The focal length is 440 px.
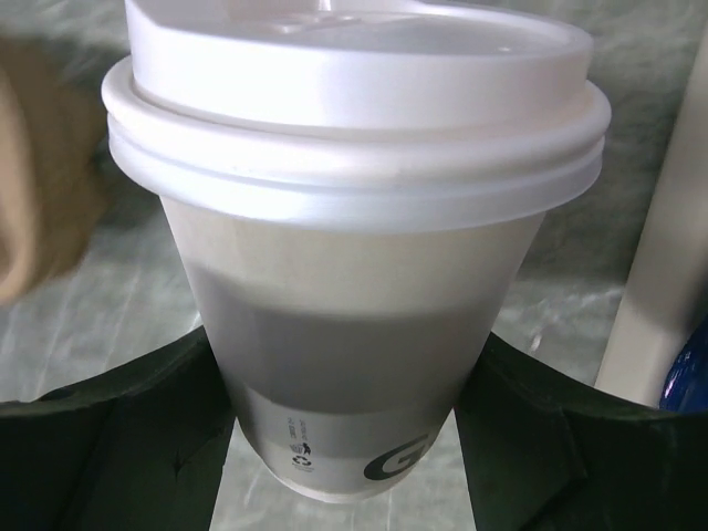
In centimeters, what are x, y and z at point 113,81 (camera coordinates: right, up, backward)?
(-3.5, 2.6, -6.1)

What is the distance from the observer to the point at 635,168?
0.18 metres

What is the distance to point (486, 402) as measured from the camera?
98 mm

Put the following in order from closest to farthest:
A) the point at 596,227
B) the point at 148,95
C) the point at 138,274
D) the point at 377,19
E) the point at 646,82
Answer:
the point at 148,95
the point at 377,19
the point at 646,82
the point at 596,227
the point at 138,274

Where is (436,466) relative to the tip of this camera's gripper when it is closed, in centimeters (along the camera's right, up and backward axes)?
(4.8, -9.8, -9.9)

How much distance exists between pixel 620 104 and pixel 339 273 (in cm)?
16.5

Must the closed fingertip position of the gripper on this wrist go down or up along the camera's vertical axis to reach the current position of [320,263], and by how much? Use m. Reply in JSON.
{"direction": "up", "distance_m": 0.018}

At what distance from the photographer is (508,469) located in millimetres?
82

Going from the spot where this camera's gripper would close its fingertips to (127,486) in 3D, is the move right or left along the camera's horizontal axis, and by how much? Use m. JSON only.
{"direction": "left", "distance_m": 0.034}

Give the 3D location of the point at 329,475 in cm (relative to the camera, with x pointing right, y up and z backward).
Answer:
(-0.9, -5.5, -11.1)

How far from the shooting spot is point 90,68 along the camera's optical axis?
203mm

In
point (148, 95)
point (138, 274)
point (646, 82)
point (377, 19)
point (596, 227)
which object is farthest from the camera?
point (138, 274)

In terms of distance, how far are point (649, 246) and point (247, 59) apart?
0.19 meters

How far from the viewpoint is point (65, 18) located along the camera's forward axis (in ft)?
0.65

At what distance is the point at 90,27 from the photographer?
0.644ft

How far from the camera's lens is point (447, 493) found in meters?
0.25

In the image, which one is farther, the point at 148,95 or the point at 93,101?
the point at 93,101

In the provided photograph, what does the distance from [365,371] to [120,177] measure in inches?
7.80

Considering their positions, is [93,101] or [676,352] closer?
[676,352]

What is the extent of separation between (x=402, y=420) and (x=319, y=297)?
4.5cm

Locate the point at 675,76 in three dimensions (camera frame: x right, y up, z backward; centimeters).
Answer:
(12.0, 7.1, -16.5)

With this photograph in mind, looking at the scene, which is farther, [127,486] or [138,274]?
[138,274]

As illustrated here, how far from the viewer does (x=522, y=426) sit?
7.5 centimetres

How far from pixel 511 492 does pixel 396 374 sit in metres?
0.03

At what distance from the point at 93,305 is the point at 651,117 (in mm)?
294

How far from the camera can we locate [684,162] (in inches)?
6.45

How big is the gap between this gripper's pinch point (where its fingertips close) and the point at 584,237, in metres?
0.12
